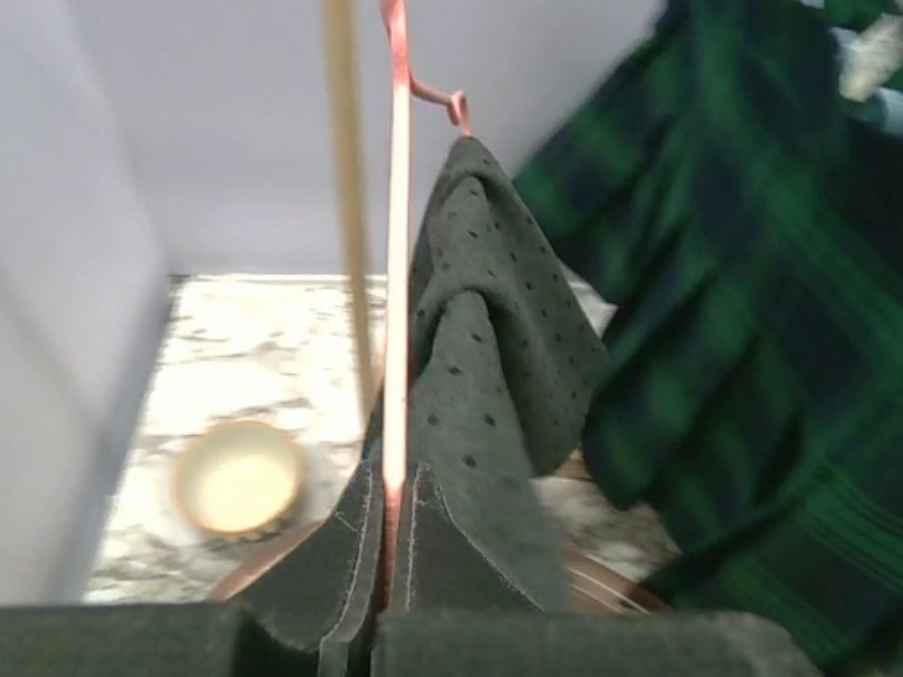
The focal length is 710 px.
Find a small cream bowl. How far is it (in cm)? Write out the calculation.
Location: (237, 478)
Opposite edges: (171, 478), (304, 478)
Size in pixels = 304 - 171 = 133 px
Actual size: about 11.8 cm
Distance from the camera = focal length * actual size / size in pixels = 710 * 11.8 / 133 = 63.0 cm
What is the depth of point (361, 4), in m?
0.598
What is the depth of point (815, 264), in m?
0.352
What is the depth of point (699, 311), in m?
0.454
